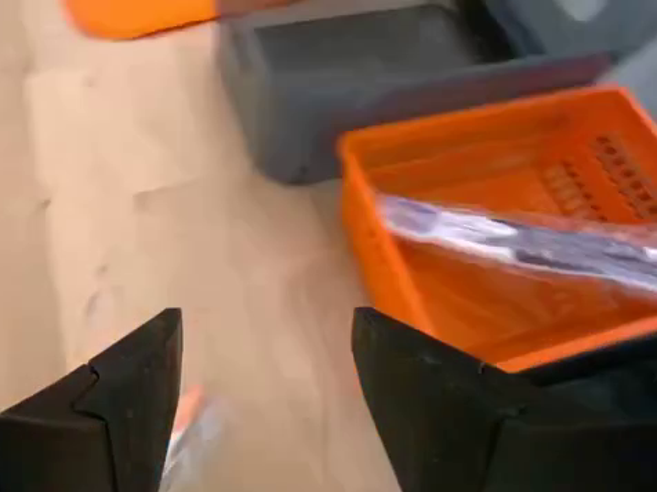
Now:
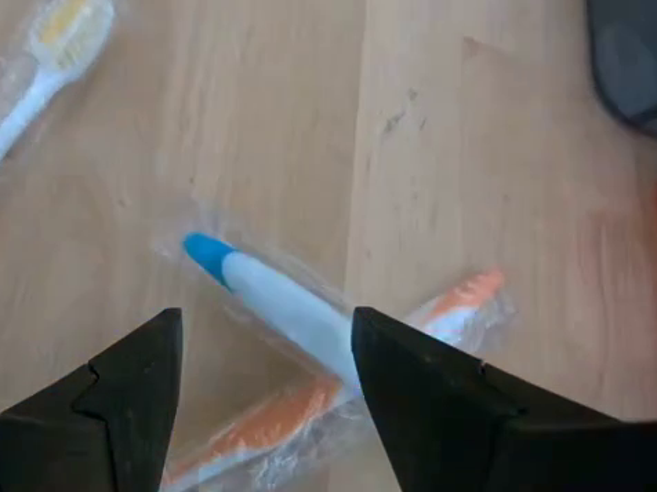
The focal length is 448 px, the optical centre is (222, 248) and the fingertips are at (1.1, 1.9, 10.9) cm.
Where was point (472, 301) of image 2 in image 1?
[177, 429]
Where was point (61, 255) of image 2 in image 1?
out of view
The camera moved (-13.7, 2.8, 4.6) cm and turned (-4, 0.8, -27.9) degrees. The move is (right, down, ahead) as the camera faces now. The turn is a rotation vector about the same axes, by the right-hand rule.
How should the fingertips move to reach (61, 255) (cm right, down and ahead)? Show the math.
Same point in image 1: out of view, so can't triangulate
Depth ≈ 12.7 cm
Right of the camera = (x - centre x) * depth / focal length = (61 - 222) * 12.7 / 448 = -4.6 cm
Down from the camera = (y - centre y) * depth / focal length = (255 - 248) * 12.7 / 448 = 0.2 cm
From the fingertips = (right, down, depth) - fingertips = (-4.6, 0.2, 12.7) - (1.1, 1.9, 10.9) = (-5.7, -1.7, 1.8) cm
If I closed now, would that point be between the fingertips? no
